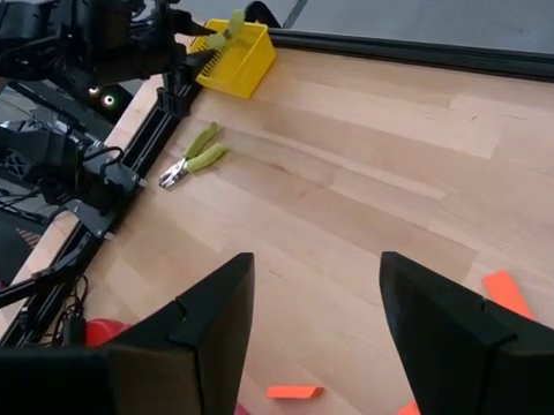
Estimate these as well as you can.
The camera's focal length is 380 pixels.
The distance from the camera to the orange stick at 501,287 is 32.8 centimetres.
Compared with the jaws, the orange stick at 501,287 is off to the right.
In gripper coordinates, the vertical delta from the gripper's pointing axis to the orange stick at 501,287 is 12.5 centimetres down.
